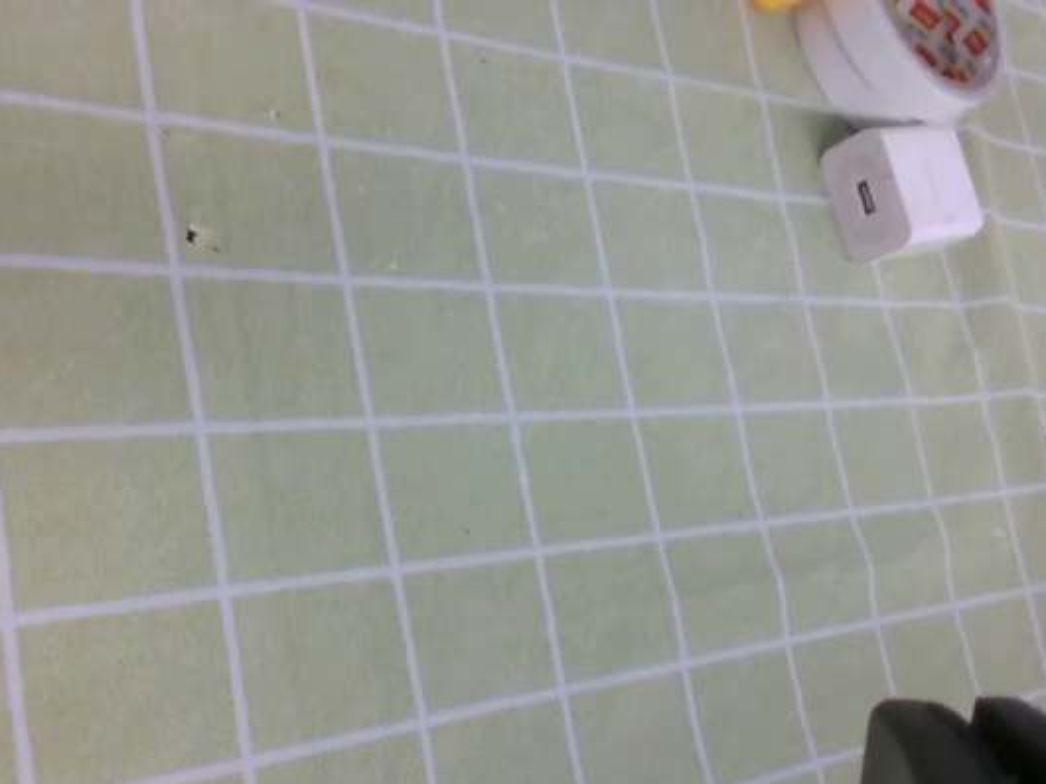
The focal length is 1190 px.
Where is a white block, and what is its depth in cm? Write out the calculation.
Location: (898, 182)
Endpoints: (883, 128), (919, 250)
Span in pixels = √((919 - 883)² + (250 - 128)²) = 127 px
Physical span ≈ 4.6 cm
Distance = focal length · physical span / span in pixels = 1190 · 4.6 / 127 = 43.1 cm
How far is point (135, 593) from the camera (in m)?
0.269
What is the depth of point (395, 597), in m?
0.307
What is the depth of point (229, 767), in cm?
27.1
